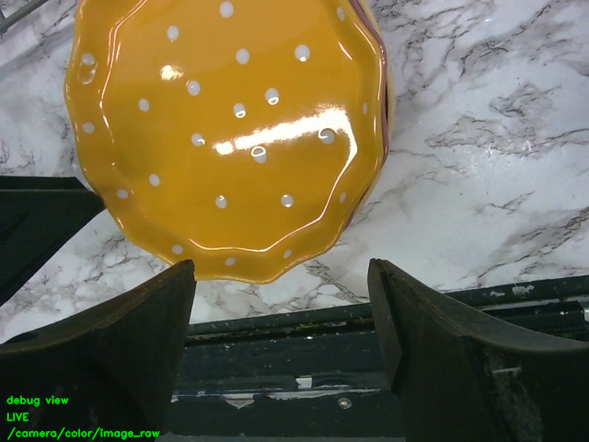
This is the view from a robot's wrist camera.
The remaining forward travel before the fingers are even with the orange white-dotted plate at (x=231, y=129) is 98 mm.
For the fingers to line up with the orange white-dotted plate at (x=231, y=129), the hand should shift 32 mm left.
